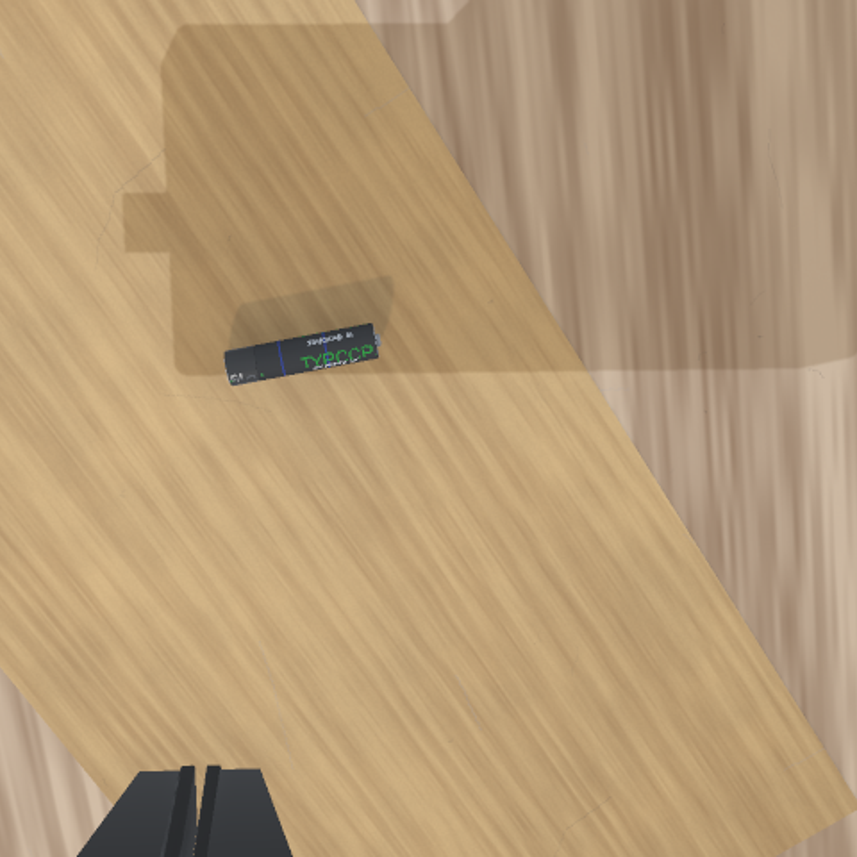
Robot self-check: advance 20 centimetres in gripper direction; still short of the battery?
Yes.

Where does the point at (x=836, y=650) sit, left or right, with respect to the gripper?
Right.

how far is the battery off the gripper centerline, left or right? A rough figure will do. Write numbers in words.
Right: one centimetre.

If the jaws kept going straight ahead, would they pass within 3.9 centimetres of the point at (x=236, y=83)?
No.

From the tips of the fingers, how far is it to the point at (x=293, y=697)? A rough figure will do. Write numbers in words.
Twenty-eight centimetres.

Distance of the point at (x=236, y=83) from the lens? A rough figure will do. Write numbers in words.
Thirty-four centimetres.

